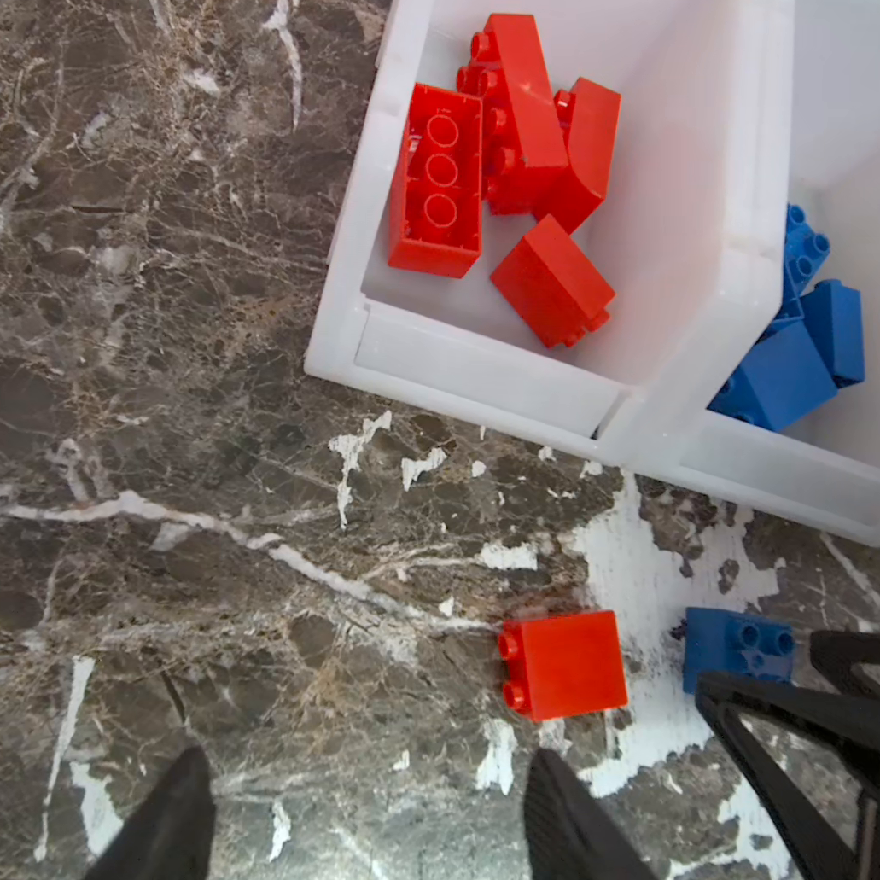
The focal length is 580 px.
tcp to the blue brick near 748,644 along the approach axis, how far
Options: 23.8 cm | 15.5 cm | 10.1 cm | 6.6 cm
10.1 cm
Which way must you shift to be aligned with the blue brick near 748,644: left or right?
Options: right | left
right
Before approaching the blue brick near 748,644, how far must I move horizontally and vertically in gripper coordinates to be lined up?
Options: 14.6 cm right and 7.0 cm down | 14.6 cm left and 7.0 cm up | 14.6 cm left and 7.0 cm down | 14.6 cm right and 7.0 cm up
14.6 cm right and 7.0 cm down
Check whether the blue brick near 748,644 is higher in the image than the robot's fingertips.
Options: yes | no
yes
